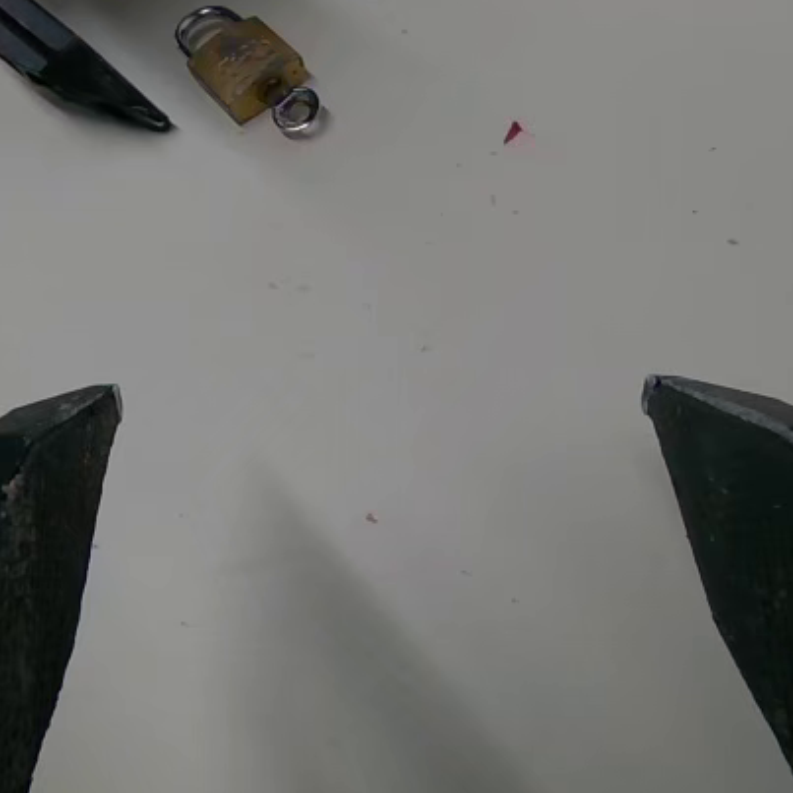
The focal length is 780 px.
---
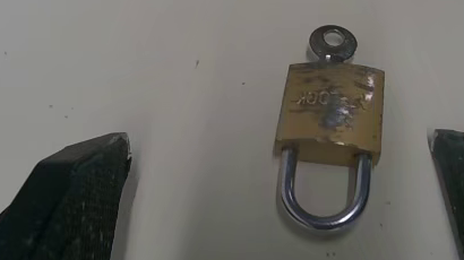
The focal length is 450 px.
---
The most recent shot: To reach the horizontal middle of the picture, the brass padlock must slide left.
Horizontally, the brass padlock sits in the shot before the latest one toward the left.
